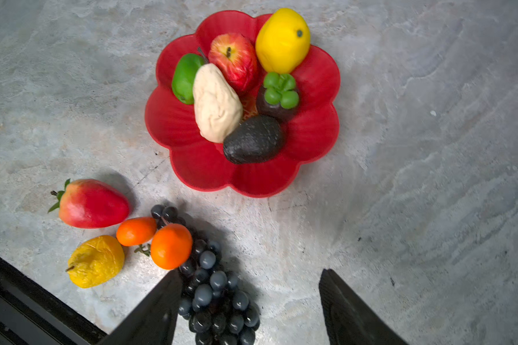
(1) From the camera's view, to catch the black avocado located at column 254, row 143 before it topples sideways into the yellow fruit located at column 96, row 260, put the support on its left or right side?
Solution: left
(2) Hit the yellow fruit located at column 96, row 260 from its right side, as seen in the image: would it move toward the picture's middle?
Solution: no
